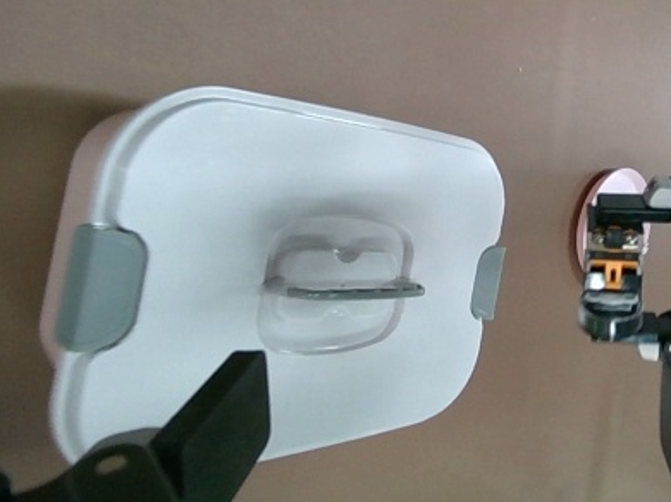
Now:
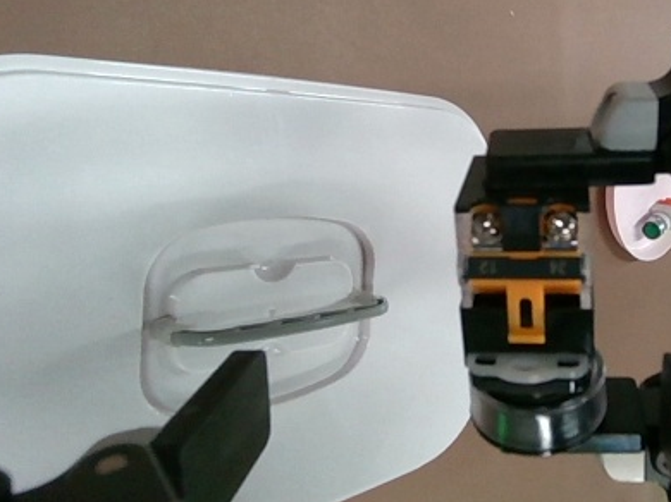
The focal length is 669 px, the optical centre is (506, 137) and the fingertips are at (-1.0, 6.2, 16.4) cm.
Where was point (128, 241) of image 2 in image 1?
[261, 222]
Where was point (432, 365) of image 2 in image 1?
[441, 342]
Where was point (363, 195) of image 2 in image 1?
[412, 207]
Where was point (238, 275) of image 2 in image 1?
[325, 255]
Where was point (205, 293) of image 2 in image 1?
[303, 264]
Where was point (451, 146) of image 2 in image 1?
[475, 177]
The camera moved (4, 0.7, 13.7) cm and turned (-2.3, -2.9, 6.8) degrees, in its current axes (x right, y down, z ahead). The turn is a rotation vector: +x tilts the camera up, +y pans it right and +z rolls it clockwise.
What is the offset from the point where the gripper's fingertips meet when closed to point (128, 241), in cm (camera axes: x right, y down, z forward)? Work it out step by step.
Same point in image 1: (261, 222)
Lens distortion: small
Corrected for the turn = (261, 222) rotated by (2.3, 2.9, -6.8) degrees = (310, 219)
Disparity in x = 310 - 128 = 182 px
Pixels from centre = 310 - 506 = -196 px
Depth = (focal length * move right - pixels from centre * move ahead) / disparity = (669 * 4 - (-196) * 13.7) / 182 = (2676 - (-2685.2)) / 182 = 5361.2 / 182 = 29.5 cm
Right of the camera = (x - centre x) * depth / focal length = (128 - 506) * 29.5 / 669 = -16.7 cm
Down from the camera = (y - centre y) * depth / focal length = (241 - 137) * 29.5 / 669 = 4.6 cm
From the fingertips = (right, down, depth) - fingertips = (-16.7, 4.6, 29.5) - (-1.0, 6.2, 16.4) = (-15.7, -1.6, 13.1) cm
Would closing now pinch that exact spot? no
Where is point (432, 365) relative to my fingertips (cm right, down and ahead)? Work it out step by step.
Same point in image 1: (441, 342)
Lens distortion: small
Corrected for the turn = (441, 342) rotated by (2.3, 2.9, -6.8) degrees = (498, 317)
Disparity in x = 498 - 432 = 66 px
Pixels from centre = 498 - 506 = -8 px
Depth = (focal length * move right - pixels from centre * move ahead) / disparity = (669 * 4 - (-8) * 13.7) / 66 = (2676 - (-109.6)) / 66 = 2785.6 / 66 = 42.2 cm
Right of the camera = (x - centre x) * depth / focal length = (432 - 506) * 42.2 / 669 = -4.7 cm
Down from the camera = (y - centre y) * depth / focal length = (365 - 137) * 42.2 / 669 = 14.4 cm
From the fingertips = (right, down, depth) - fingertips = (-4.7, 14.4, 42.2) - (-1.0, 6.2, 16.4) = (-3.7, 8.2, 25.8) cm
Would closing now pinch that exact spot? no
